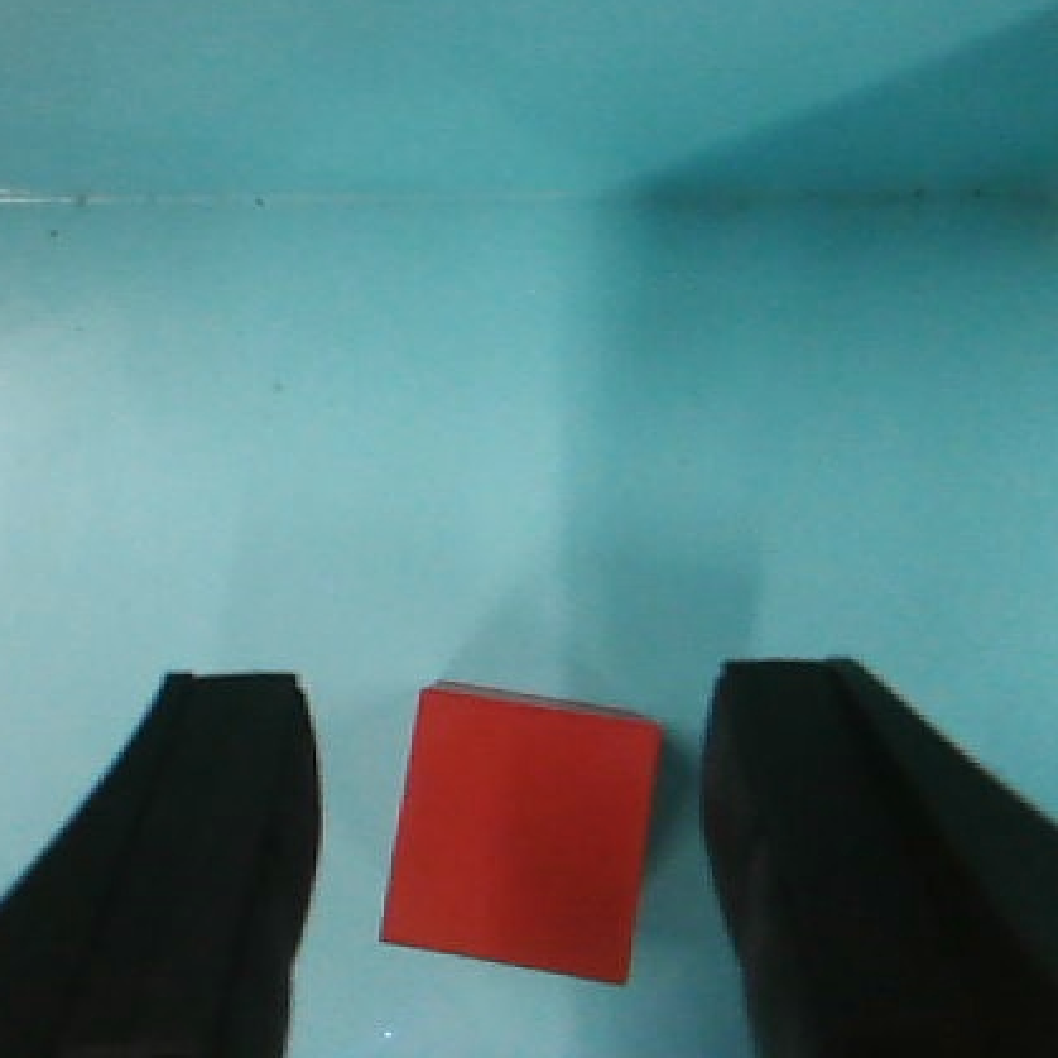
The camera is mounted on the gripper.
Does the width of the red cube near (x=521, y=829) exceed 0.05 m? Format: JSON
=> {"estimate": false}
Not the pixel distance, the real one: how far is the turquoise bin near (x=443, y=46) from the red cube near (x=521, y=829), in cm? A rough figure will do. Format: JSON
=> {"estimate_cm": 10}
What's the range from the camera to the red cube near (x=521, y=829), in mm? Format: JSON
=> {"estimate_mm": 161}
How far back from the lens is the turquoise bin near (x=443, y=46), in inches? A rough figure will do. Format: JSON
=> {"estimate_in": 7}
